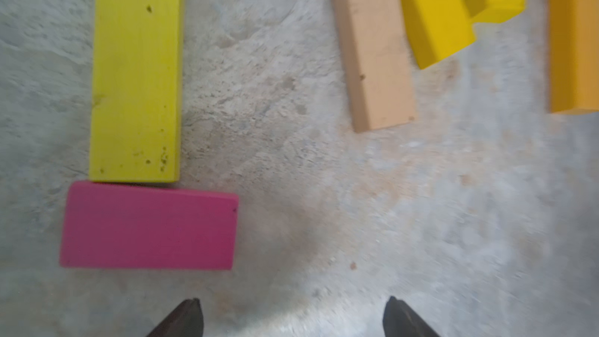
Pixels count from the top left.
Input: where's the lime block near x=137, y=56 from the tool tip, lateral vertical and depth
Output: 0.057 metres left; 0.080 metres up; 0.035 metres forward
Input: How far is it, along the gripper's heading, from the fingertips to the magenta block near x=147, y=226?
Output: 0.009 metres
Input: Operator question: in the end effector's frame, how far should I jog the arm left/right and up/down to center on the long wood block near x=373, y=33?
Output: 0.037 metres right; 0.088 metres up
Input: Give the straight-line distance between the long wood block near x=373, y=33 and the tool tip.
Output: 0.117 metres
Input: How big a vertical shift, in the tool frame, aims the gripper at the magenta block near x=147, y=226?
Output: 0.029 metres up
